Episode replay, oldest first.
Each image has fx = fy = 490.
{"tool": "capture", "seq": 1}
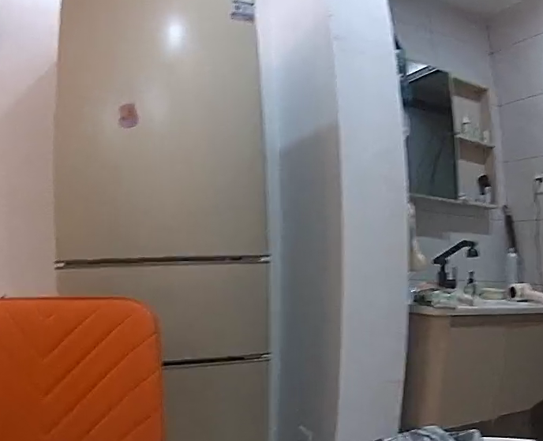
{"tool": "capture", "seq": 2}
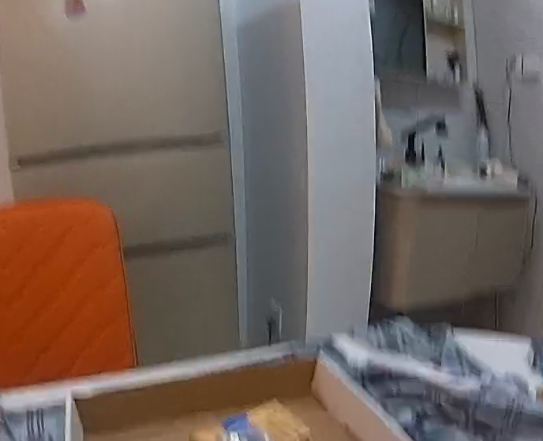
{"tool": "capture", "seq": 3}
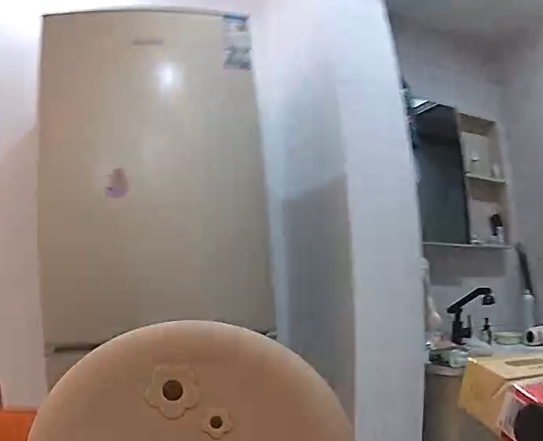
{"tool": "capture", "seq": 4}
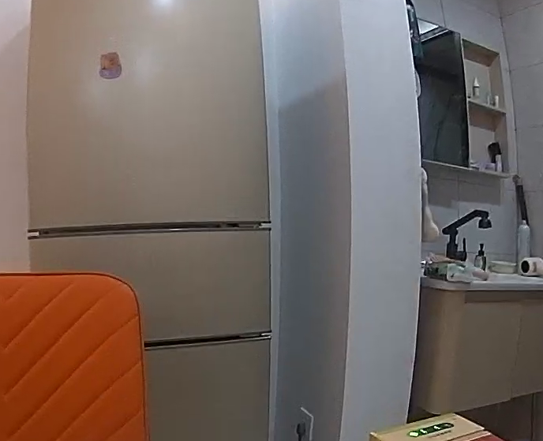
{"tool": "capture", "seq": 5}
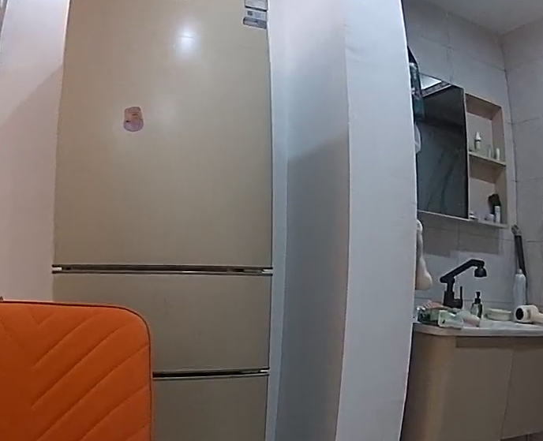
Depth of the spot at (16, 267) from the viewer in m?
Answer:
1.4 meters
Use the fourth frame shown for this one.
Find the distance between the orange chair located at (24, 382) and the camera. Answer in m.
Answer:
0.5 meters
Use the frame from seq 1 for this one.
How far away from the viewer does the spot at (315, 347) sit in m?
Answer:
1.5 meters
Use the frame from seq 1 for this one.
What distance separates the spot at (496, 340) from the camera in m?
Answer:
1.6 meters
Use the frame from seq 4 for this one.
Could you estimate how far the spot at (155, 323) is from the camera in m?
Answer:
1.0 meters
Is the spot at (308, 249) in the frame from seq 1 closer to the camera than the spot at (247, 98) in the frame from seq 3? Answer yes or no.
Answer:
no
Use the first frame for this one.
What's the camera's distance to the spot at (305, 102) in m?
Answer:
1.6 meters
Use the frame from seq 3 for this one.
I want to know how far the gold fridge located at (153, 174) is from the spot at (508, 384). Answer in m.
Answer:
1.0 meters
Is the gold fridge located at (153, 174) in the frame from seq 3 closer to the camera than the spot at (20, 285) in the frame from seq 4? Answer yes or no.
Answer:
no
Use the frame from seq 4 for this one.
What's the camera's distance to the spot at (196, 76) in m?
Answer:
1.0 meters
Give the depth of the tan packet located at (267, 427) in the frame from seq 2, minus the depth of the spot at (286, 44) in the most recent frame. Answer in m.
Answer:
-1.5 meters
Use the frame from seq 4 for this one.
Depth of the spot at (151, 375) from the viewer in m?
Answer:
1.0 meters
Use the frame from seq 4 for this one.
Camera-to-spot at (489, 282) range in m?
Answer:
1.4 meters
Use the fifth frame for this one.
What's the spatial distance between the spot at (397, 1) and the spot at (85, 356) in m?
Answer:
1.5 meters
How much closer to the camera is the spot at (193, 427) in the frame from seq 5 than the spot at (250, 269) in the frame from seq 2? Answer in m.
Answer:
0.7 meters
